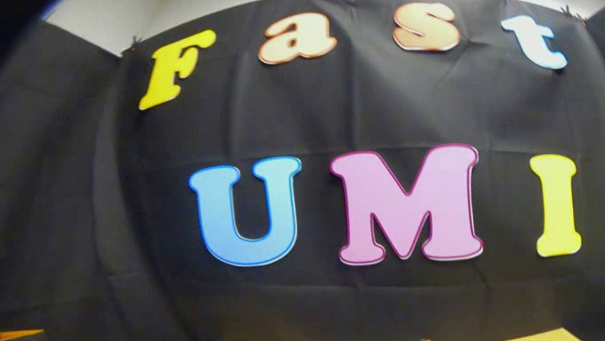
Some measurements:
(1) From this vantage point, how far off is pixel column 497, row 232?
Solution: ~21.4 inches
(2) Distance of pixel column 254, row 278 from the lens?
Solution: ~27.8 inches
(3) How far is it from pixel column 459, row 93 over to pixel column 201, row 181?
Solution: ~29.1 inches
